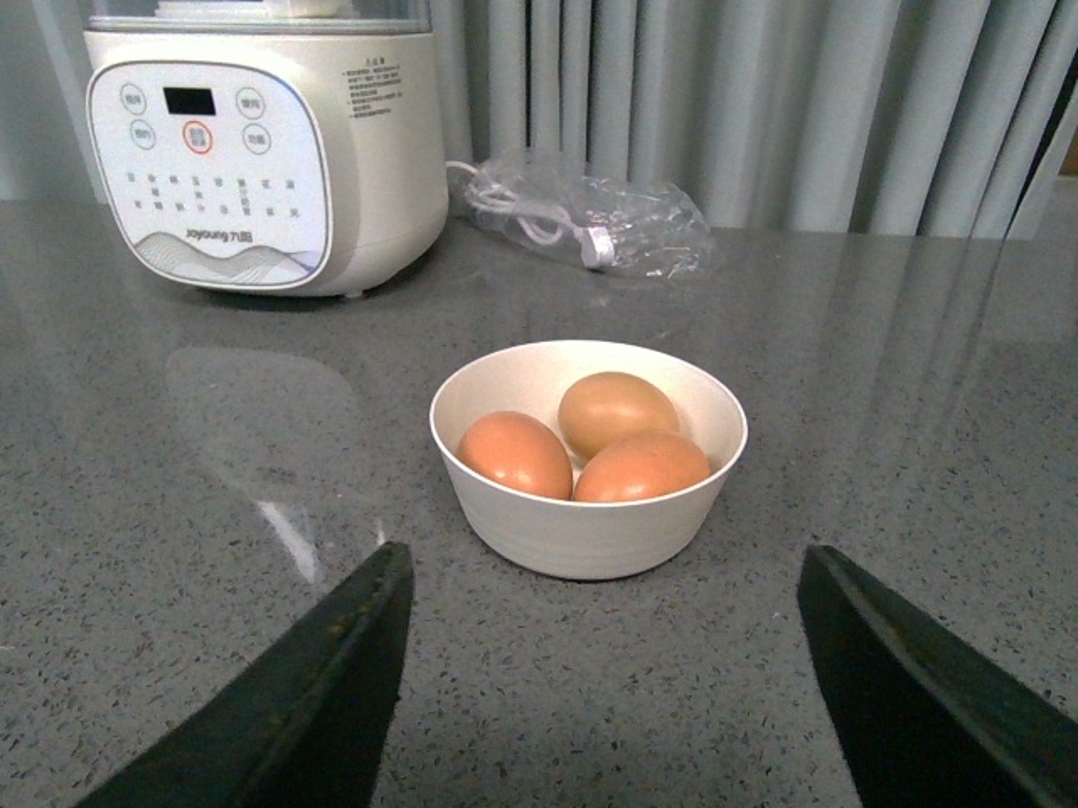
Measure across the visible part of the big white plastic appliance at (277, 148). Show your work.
Real span ≈ 21.7 cm
Endpoints: (95, 148), (442, 148)
Span in the image = 442 - 95 = 347 px
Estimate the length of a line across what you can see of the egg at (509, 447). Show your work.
Real span ≈ 4.2 cm
Endpoints: (467, 430), (571, 472)
Span in the image = √((571 - 467)² + (472 - 430)²) = 112 px
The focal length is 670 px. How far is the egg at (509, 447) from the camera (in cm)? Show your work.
Depth = focal length × real span / span in the image = 670 × 4.2 / 112 = 25.1 cm
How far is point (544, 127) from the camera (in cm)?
60.8
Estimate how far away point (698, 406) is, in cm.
27.6
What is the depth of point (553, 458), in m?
0.241
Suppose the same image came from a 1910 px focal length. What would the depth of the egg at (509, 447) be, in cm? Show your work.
Depth = focal length × real span / span in the image = 1910 × 4.2 / 112 = 71.6 cm
